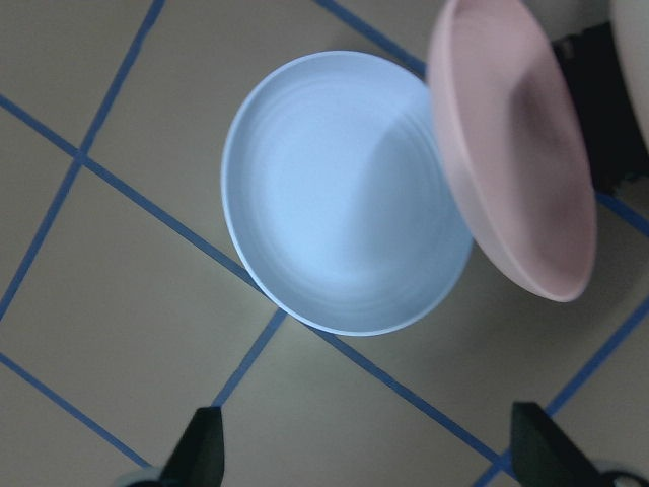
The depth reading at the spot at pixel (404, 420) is 43.8cm.
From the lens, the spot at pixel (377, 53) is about 38.1cm away.
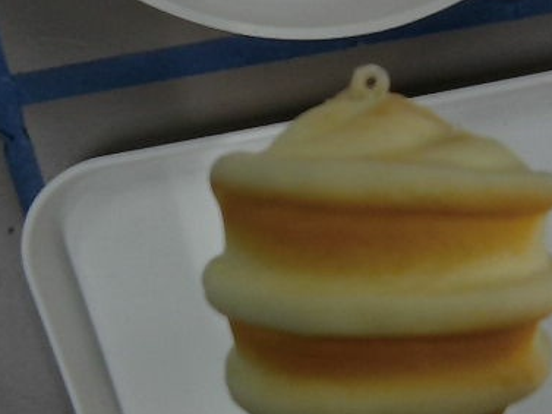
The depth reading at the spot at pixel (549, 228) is 23.3cm.
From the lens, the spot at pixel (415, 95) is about 22.2cm away.
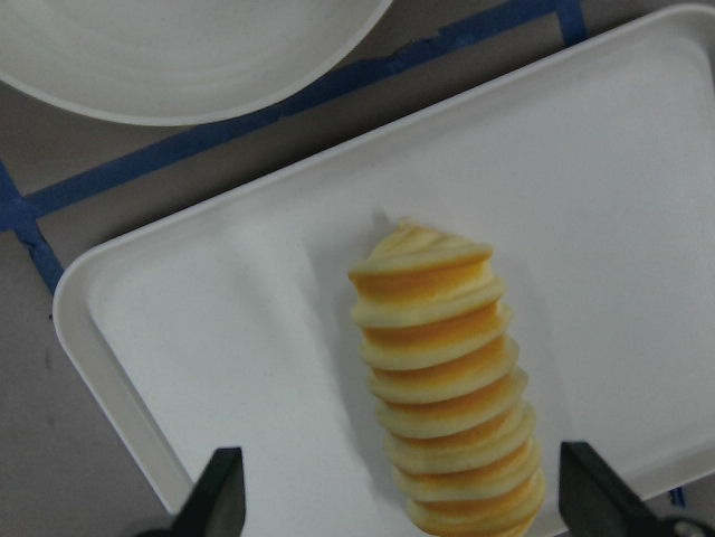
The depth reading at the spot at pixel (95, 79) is 19.1cm.
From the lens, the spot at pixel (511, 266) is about 23.5cm away.
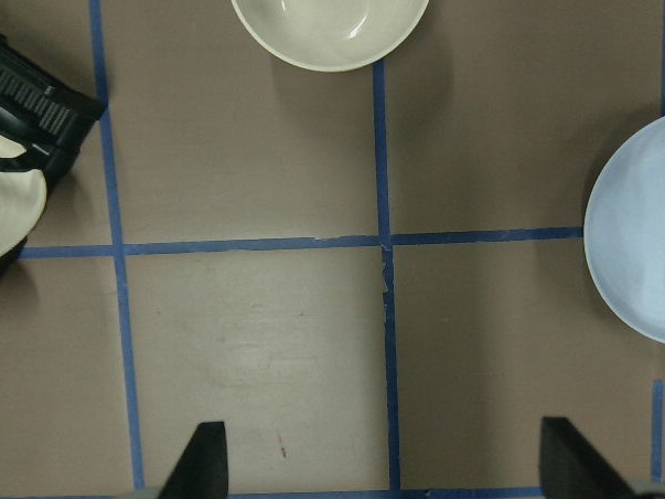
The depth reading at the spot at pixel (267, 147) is 47.8cm.
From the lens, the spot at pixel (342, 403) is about 49.4cm away.
